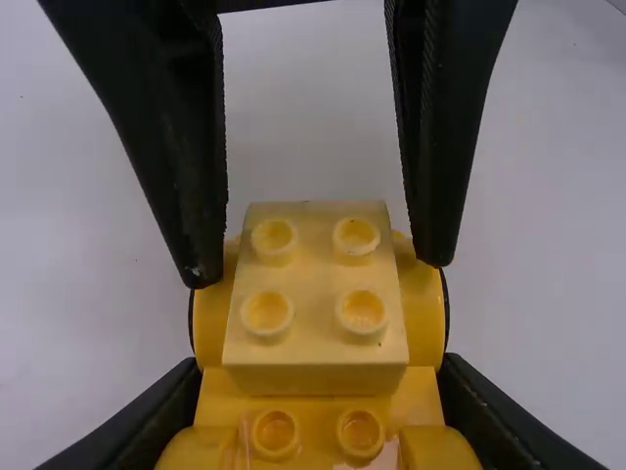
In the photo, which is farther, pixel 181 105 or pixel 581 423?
pixel 581 423

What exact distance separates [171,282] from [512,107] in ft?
0.571

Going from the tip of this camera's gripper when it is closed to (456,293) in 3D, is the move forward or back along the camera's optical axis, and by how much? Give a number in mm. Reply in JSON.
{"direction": "forward", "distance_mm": 25}

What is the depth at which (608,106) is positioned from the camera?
0.612 ft

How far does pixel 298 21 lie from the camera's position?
249mm

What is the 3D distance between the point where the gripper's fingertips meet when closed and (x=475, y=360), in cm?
4.4

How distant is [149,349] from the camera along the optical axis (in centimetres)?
10.9

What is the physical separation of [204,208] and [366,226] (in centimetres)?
3.2

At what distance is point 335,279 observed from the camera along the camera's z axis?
0.072 m

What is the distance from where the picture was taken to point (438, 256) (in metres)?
0.075

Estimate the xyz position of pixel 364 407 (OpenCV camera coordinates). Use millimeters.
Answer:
(8, 31, 70)

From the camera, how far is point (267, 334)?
64 mm

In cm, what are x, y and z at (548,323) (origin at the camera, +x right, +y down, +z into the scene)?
(6.8, 2.5, 11.4)

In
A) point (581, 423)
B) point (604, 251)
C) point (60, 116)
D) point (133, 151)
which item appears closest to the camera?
point (133, 151)

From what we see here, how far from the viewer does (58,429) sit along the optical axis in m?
0.095

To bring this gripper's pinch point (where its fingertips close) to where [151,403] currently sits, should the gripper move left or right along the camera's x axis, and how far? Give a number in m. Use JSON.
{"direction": "left", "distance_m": 0.030}

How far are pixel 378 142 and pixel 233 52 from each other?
0.114 m

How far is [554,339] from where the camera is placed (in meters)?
0.111

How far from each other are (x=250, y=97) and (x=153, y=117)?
14.1 centimetres

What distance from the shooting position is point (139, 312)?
116 millimetres

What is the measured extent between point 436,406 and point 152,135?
0.071 meters

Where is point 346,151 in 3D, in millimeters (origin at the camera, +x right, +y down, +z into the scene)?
(11, -38, 165)

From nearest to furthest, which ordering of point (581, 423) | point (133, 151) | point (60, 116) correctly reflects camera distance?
point (133, 151), point (581, 423), point (60, 116)

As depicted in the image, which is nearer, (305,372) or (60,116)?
(305,372)

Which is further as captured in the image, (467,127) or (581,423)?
(581,423)

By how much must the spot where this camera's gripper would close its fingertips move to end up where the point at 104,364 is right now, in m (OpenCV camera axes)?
(-0.061, 0.001, 0.011)

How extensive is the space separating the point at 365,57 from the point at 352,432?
204mm
